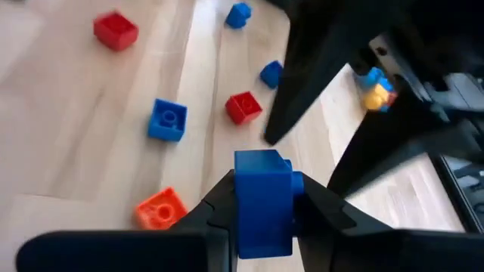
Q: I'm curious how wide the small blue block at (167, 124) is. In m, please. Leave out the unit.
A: 0.032
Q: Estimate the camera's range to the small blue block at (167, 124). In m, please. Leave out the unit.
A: 0.231
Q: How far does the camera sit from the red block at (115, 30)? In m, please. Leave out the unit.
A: 0.255
